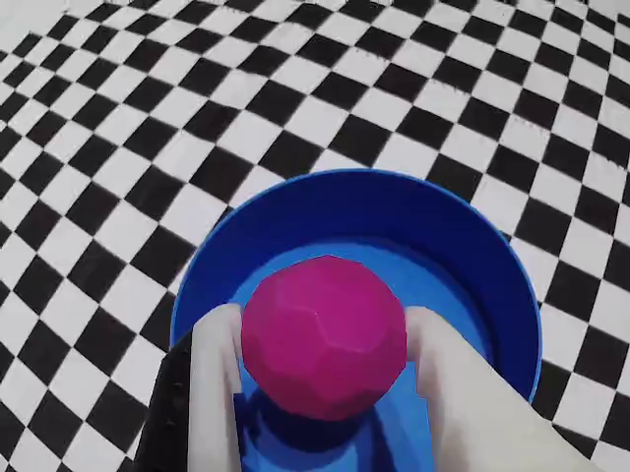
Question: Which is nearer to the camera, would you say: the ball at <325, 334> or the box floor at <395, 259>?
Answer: The ball.

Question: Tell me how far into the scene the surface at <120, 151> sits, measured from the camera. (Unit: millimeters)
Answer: Roughly 210 mm.

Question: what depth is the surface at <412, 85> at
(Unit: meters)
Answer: Roughly 0.231 m.

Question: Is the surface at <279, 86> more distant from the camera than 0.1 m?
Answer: Yes.

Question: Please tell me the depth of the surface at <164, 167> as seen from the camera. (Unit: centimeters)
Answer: Roughly 20.6 cm.

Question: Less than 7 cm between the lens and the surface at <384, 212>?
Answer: No.

